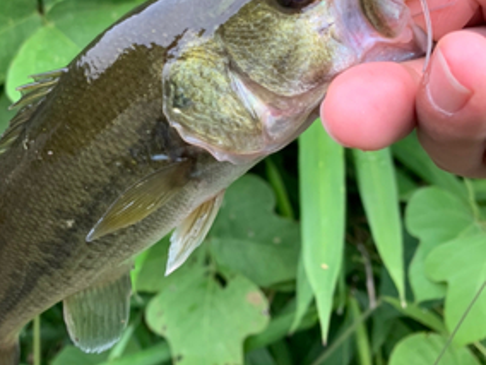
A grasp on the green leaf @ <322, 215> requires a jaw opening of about 15 mm.
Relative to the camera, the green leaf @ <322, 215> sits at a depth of 259 mm.
